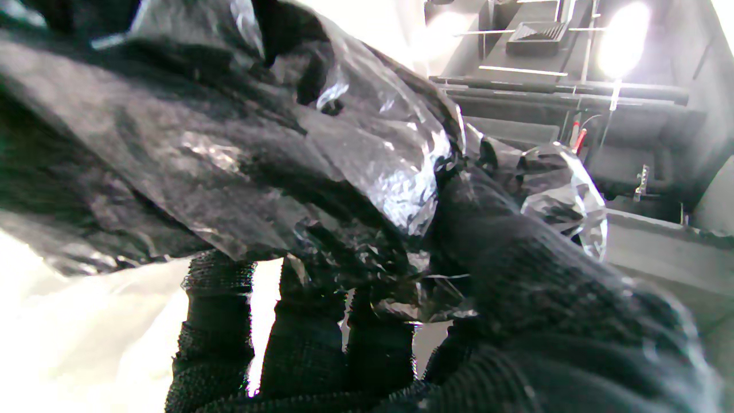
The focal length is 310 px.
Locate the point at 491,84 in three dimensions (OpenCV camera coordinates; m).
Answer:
(1.407, -1.342, 3.333)

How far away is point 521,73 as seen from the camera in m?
3.326

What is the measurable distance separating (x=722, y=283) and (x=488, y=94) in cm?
230.4

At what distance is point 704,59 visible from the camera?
2578mm

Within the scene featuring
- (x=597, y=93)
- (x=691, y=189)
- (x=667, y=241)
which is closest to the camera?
(x=667, y=241)

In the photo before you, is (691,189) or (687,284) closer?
(687,284)

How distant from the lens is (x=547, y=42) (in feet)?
11.178

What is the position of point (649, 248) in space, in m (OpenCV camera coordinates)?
(1.925, 0.249, 2.057)

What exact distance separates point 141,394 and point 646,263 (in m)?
2.686

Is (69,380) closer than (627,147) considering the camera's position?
Yes

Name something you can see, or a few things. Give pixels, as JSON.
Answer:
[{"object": "garbage bag", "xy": [240, 155]}]

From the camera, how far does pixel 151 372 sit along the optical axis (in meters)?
0.441

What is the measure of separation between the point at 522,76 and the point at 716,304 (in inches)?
97.74

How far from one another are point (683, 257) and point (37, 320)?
2918mm

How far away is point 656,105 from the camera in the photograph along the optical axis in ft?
8.382

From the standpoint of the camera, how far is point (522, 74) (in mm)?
3312

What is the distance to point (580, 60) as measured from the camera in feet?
10.380

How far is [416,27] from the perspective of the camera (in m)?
1.178
